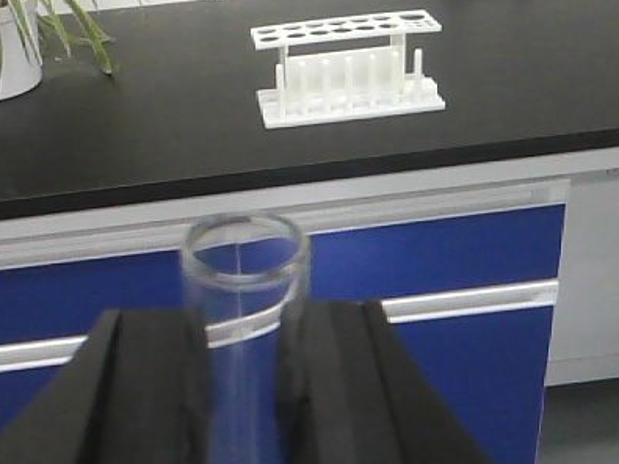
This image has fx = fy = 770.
What's the depth of the spot at pixel (86,439) in this frame, in cm? Format: JSON

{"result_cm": 8.3}

How far is the spot at pixel (615,435) from where the picture was taken, in cm? Format: JSON

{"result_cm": 150.8}

How far away from the viewer does the spot at pixel (52,276) sit, in cm? Format: JSON

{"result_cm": 88.1}

I'd like the distance from the camera to the spot at pixel (196,72). (in cm) Format: JSON

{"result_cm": 108.0}

How far do you reckon the spot at pixel (135,373) is from the spot at pixel (86,439), in cm? Format: JSON

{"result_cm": 1.9}

Do you think the spot at pixel (328,7) or the spot at pixel (135,373) is closer to the camera? Format: JSON

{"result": "spot at pixel (135,373)"}

How far apart, point to point, are the spot at pixel (296,290) and the spot at pixel (196,72), in cm? Format: JSON

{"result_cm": 100.7}

Based on this photo, what's the distance between the spot at pixel (52,276) and the spot at pixel (328,7), in cm? Format: JSON

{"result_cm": 72.0}

